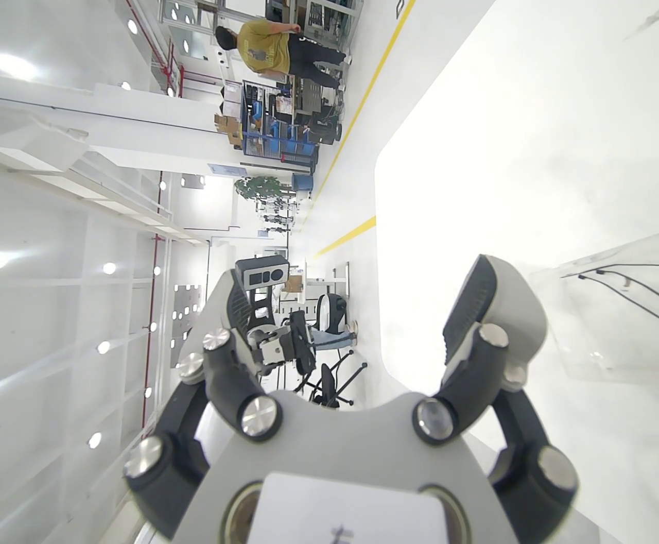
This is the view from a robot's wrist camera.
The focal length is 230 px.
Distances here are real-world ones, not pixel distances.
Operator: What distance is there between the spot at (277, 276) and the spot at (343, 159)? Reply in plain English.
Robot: ~341 cm
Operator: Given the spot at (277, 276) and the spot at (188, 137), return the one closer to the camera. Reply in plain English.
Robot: The closer one is the spot at (277, 276).
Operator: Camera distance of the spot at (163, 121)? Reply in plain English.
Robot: Roughly 418 cm from the viewpoint.
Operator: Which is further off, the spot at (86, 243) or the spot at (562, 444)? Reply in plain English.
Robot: The farther one is the spot at (86, 243).
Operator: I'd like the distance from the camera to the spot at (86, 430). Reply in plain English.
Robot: Roughly 374 cm from the viewpoint.
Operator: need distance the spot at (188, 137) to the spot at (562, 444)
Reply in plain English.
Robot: Roughly 578 cm in a straight line.
